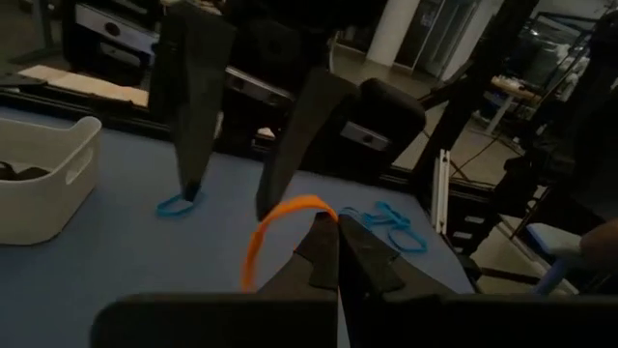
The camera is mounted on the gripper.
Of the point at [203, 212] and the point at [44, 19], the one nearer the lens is the point at [203, 212].
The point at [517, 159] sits 0.7 meters from the camera.
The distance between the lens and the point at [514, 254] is 2.0 meters.
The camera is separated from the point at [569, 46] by 4.0 meters.
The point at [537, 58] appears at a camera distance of 4.1 meters.
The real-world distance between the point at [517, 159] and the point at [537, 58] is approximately 4.6 meters.
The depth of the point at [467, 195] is 0.7 meters.
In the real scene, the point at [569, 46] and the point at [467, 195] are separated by 4.8 meters, point to point.
